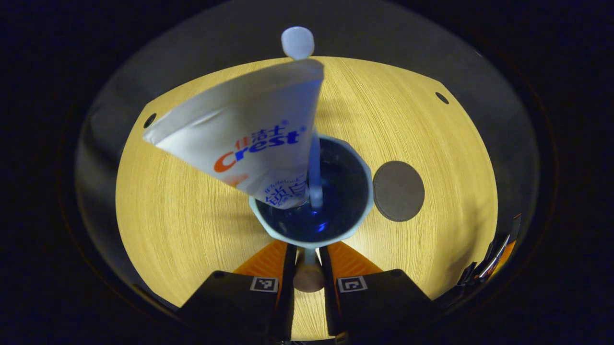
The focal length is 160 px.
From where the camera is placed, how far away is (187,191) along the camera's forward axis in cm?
21.6

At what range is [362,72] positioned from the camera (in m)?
0.331

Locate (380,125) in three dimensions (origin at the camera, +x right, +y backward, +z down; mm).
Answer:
(151, -274, -115)

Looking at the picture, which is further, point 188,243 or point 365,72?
point 365,72

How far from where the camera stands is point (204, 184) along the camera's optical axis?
22.2 cm

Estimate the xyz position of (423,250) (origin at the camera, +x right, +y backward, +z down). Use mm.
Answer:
(239, -206, 175)

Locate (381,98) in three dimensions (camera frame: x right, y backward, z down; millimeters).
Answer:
(186, -304, -213)

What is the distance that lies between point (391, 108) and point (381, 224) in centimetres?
29.5

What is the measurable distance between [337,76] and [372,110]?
14.5 centimetres

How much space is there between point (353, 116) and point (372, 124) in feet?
0.141

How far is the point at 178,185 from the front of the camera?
0.715ft

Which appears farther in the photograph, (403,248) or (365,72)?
(365,72)

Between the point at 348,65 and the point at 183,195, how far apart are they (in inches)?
22.07

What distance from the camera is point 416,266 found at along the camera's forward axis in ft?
0.641

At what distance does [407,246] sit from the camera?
20.9 centimetres

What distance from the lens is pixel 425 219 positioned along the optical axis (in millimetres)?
224

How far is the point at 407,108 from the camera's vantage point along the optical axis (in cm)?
29.7

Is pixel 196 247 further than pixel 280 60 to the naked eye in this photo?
No

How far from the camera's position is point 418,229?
21.9 centimetres

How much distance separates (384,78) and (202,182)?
21.62 inches

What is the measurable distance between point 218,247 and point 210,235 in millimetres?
27
